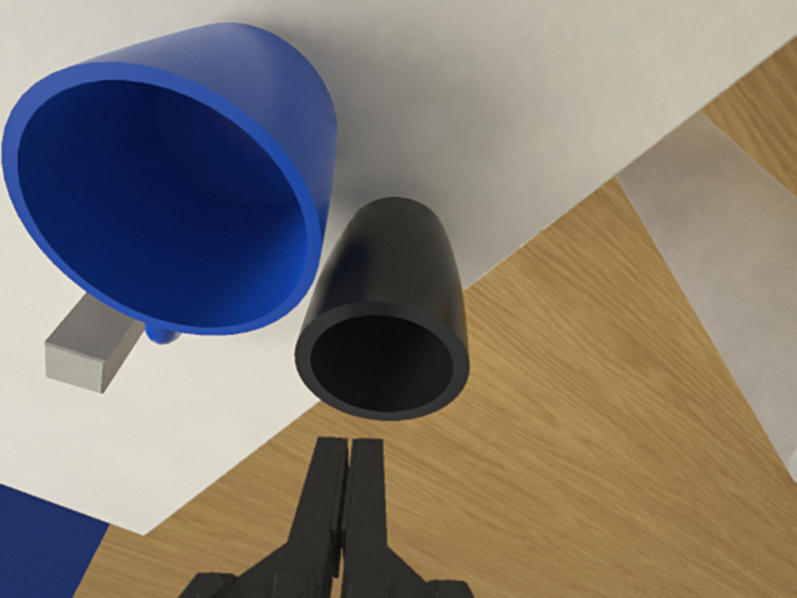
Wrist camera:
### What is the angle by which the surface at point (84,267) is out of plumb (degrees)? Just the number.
3

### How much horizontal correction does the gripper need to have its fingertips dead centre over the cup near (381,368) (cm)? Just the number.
1

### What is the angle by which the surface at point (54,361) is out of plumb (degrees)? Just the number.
90

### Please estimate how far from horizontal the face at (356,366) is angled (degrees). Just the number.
89

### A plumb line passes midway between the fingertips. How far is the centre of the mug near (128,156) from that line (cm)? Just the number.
7

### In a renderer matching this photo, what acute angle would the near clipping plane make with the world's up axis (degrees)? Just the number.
50

